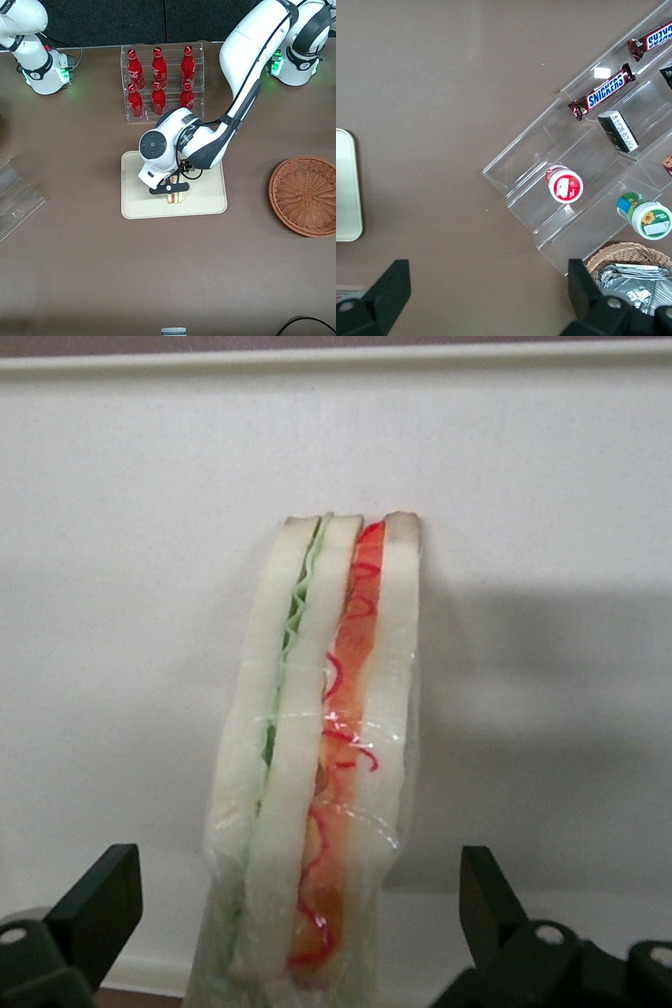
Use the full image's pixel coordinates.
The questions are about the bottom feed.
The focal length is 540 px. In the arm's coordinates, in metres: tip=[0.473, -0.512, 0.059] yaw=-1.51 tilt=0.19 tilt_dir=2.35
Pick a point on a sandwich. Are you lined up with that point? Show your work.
Sandwich: at (321, 757)
Going straight down, the gripper lands at: (305, 852)
Error right in the picture ≈ 0.008 m
Error up in the picture ≈ 0.040 m
Picture right, in the arm's axes = (cos(yaw), sin(yaw)) = (cos(-1.51), sin(-1.51)) = (0.061, -0.998)
Picture up, in the arm's axes = (-sin(yaw), cos(yaw)) = (0.998, 0.061)
Move = error right × picture right + error up × picture up = 0.008 × (0.061, -0.998) + 0.040 × (0.998, 0.061) = (0.040, -0.006) m
Goal = tip + move = (0.473, -0.512) + (0.040, -0.006) = (0.513, -0.518) m
Length of the move = √(0.040² + (-0.006)²) = 0.040 m
Lined up (within 0.02 m)? 0.040 ≥ 0.02, so no
